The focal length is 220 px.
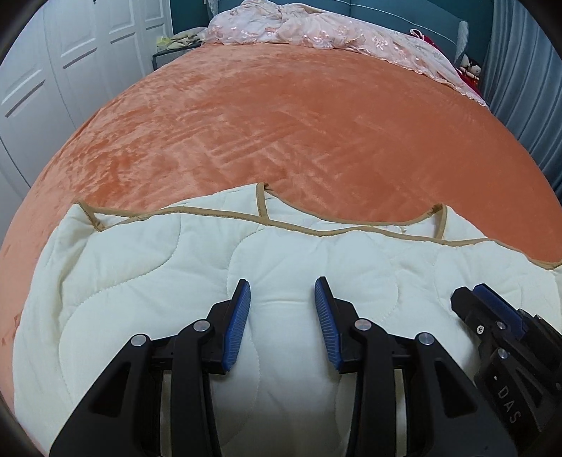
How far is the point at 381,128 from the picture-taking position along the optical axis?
11.85 inches

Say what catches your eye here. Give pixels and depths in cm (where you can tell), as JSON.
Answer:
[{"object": "binding", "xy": [292, 228], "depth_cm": 15.2}, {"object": "crumpled pink lace spread", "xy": [317, 33]}]

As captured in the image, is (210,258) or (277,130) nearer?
(210,258)

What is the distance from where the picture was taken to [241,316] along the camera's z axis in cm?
9.5

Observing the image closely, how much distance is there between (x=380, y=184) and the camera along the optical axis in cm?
22.5

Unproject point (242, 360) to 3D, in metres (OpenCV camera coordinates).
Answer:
(-0.018, 0.062, 0.088)

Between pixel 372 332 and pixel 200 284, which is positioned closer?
pixel 372 332

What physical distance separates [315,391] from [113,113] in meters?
0.589

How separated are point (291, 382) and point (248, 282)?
2.25 inches

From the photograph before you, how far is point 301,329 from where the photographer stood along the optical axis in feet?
0.332

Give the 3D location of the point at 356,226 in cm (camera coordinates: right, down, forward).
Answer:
(5.6, -0.1, 15.4)

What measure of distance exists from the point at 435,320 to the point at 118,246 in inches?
8.47

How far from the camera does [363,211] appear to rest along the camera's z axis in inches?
7.93

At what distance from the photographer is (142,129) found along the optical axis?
0.933 ft

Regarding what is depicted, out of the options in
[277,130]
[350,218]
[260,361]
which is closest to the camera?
[260,361]

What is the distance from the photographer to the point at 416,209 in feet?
0.679

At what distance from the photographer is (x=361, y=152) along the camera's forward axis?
10.05 inches

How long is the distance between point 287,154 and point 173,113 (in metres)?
0.241
